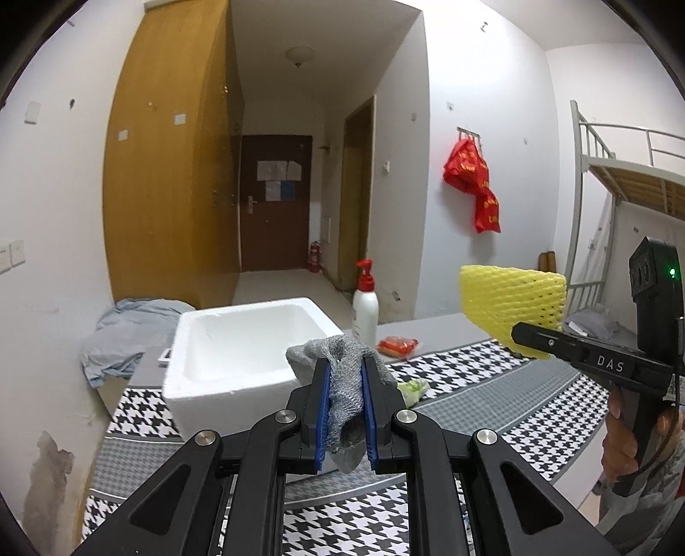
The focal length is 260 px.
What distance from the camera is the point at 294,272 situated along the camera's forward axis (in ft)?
12.48

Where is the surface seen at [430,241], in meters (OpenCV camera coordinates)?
(0.503, -0.327, 1.471)

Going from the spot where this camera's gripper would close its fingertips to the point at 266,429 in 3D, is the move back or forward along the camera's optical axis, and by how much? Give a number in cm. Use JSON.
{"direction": "back", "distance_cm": 5.9}

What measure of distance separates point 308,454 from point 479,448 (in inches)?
2.00

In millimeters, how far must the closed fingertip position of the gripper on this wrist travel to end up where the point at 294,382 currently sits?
84

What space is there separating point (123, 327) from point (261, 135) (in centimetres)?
331.1

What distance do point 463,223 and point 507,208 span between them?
1.530 ft

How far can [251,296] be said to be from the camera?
284.0 centimetres

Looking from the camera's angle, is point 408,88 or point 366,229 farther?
point 366,229

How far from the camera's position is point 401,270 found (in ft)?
5.67

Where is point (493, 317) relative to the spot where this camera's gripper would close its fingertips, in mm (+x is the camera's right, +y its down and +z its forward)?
(137, -16, 83)

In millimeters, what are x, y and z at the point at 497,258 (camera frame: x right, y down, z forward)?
(1119, -286, 1687)

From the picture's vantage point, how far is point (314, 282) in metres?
3.41

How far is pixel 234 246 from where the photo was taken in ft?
9.99

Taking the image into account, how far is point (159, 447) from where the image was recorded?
0.25 m

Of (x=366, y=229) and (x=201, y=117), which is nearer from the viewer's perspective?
(x=201, y=117)

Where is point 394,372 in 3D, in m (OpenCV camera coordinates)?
(0.093, 0.139, 0.469)

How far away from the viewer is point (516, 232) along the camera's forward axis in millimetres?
1675

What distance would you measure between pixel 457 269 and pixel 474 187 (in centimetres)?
54.0

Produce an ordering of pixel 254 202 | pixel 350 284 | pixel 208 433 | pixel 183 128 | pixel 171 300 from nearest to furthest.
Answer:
pixel 208 433
pixel 183 128
pixel 171 300
pixel 350 284
pixel 254 202

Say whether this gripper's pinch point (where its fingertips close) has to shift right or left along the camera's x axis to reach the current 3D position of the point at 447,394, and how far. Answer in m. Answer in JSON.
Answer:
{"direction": "right", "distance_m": 0.176}

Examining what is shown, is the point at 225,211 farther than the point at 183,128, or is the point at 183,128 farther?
the point at 225,211

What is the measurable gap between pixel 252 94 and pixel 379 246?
9.246 ft

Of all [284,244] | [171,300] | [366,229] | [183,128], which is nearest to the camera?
[183,128]

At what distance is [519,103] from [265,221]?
3.45 metres

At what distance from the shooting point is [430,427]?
72 mm

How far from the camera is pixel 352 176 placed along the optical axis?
8.779ft
